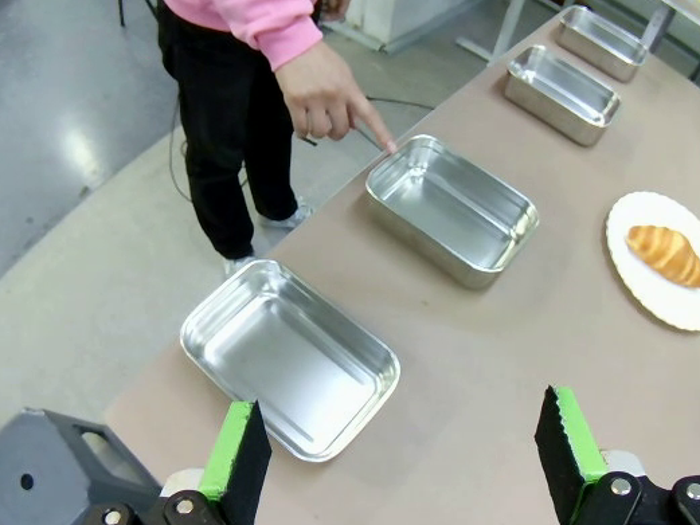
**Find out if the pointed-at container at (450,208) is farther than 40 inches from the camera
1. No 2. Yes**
1

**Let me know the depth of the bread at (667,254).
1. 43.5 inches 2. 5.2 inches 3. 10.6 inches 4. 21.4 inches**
4

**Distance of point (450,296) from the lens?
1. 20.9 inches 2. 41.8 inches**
1

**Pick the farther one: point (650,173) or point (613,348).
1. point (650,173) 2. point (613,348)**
1

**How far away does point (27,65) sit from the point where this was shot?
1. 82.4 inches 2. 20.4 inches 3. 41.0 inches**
1

